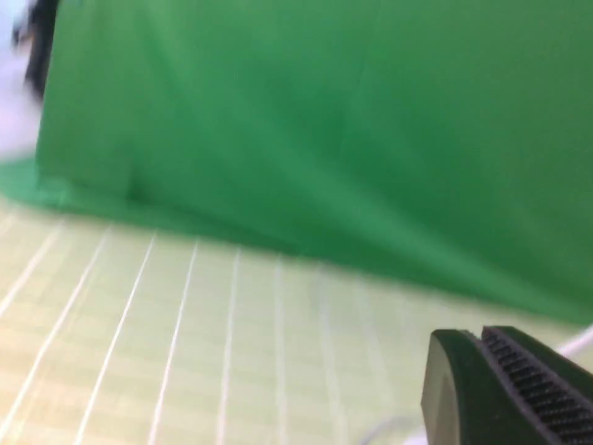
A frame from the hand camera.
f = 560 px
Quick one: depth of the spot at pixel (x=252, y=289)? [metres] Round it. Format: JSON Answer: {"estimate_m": 0.57}
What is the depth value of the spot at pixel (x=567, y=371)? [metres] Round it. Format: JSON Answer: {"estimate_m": 0.10}
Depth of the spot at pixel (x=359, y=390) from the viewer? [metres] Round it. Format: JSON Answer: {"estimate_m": 0.48}
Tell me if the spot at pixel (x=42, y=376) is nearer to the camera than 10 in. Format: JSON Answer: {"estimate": false}
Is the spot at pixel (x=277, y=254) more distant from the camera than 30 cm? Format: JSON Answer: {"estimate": true}
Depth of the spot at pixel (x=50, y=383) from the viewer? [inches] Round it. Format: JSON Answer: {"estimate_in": 16}
